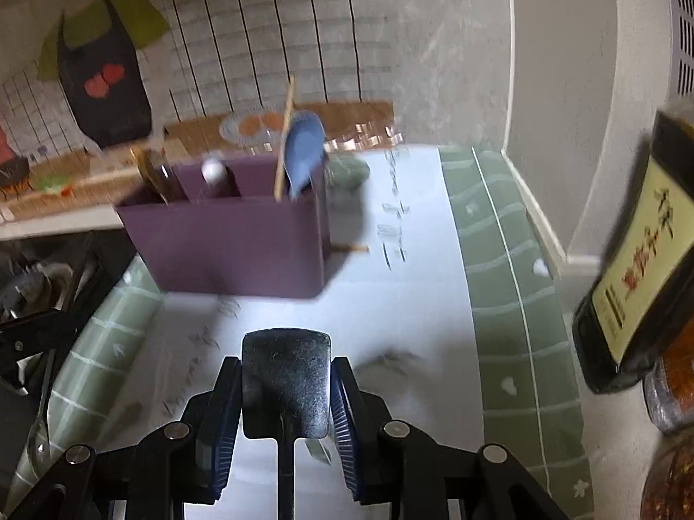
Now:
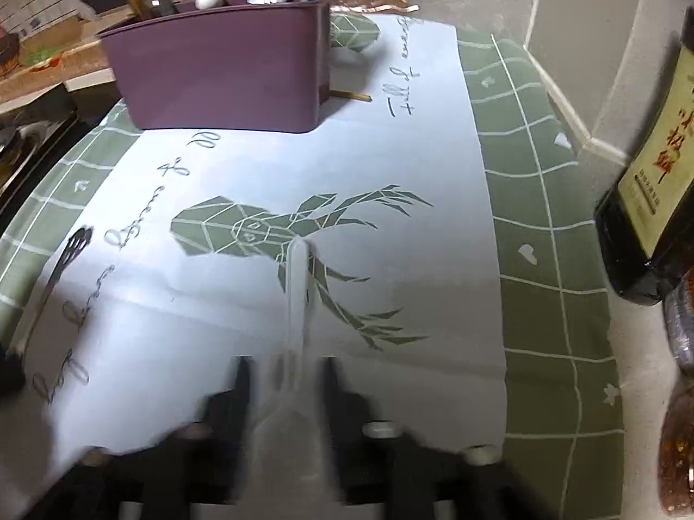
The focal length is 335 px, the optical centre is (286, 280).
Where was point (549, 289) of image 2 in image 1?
[527, 412]
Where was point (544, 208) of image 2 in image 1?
[524, 337]
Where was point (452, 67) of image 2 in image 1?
[438, 193]
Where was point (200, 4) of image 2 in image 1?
[207, 178]
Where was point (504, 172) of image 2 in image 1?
[488, 308]
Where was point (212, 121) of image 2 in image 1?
[230, 289]
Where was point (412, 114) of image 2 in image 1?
[405, 260]
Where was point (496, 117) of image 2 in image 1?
[481, 248]
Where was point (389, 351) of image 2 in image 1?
hidden
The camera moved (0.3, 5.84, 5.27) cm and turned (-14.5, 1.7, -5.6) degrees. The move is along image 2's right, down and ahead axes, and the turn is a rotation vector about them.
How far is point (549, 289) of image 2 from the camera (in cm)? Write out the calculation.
Same point in image 1: (527, 412)
Lens distortion: too large to triangulate
Depth by eye ≈ 15.8 cm
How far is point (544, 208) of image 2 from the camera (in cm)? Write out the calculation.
Same point in image 1: (524, 337)
Lens distortion: too large to triangulate
Depth by eye ≈ 18.1 cm
